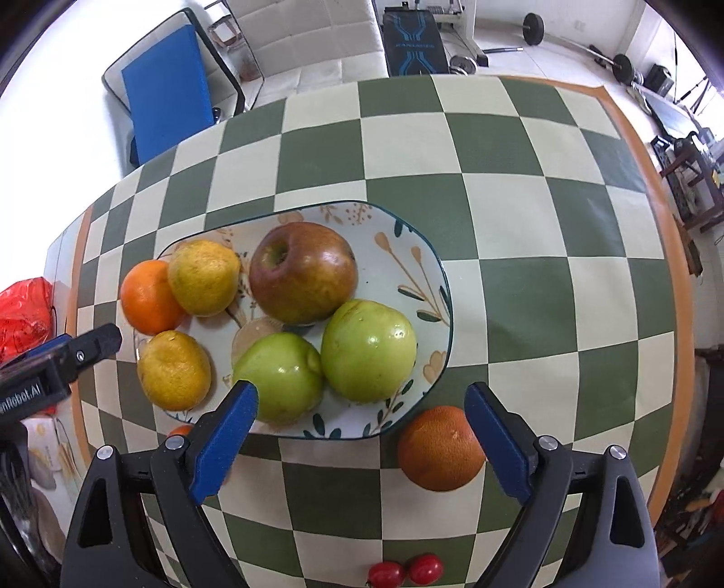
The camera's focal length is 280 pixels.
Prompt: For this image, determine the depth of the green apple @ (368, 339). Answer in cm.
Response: I'd estimate 13.8 cm.

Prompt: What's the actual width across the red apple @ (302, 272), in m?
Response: About 0.063 m, judging by the image.

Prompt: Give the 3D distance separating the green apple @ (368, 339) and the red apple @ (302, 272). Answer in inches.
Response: Best guess: 1.9 in.

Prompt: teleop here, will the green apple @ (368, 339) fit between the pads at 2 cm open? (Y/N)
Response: N

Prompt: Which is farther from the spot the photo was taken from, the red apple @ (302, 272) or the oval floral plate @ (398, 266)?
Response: The oval floral plate is farther.

